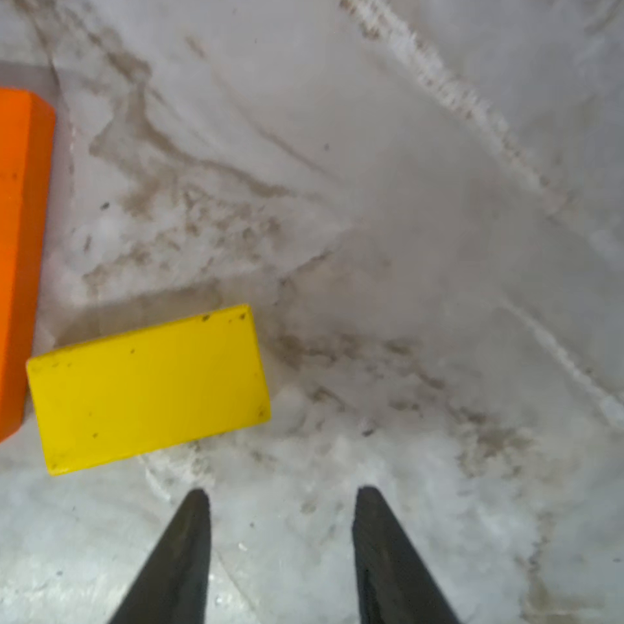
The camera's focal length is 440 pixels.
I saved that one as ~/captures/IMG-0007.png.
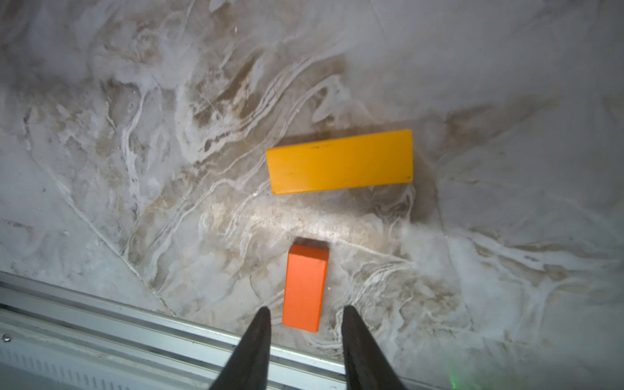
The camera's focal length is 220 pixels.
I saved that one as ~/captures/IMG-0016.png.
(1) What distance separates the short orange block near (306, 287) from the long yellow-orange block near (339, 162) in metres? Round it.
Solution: 0.09
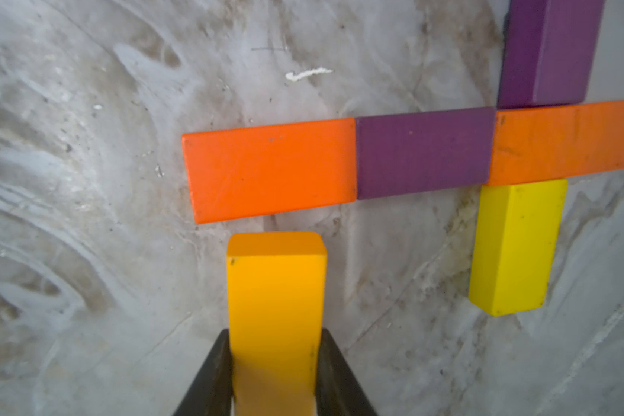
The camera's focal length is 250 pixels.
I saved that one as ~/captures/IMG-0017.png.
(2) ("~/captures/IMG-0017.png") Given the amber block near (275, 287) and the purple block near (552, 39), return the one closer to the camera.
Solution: amber block
